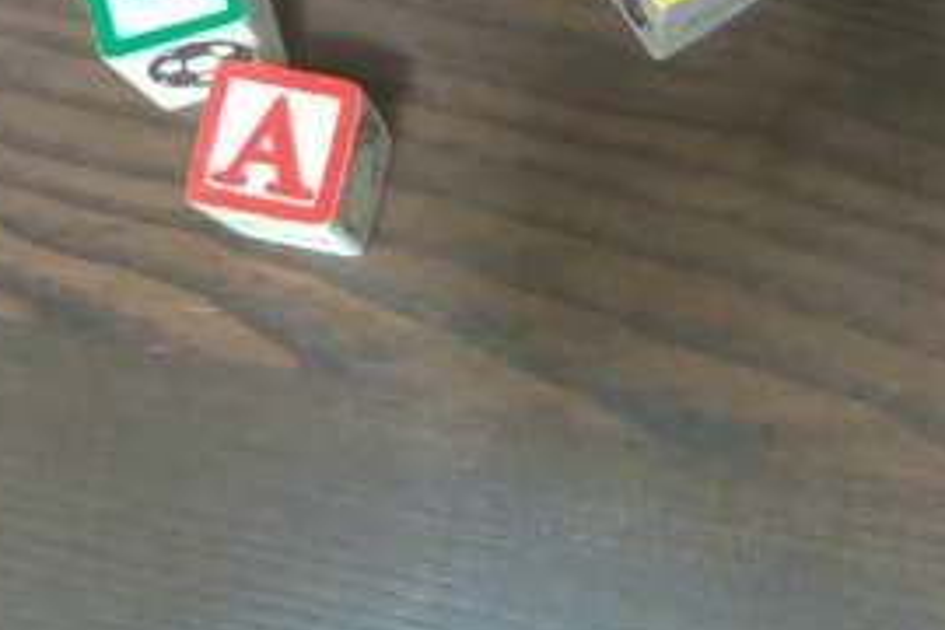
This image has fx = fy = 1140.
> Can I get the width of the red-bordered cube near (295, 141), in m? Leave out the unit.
0.036
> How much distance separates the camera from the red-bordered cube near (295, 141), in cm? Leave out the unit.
22.3
